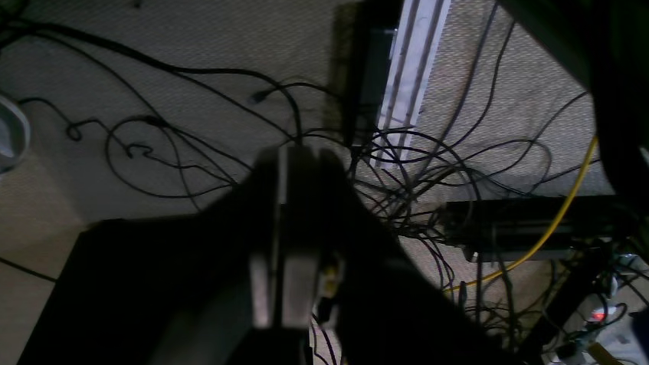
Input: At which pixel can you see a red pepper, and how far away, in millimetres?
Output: can't see any red pepper
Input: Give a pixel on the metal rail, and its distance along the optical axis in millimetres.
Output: (418, 49), 548 millimeters
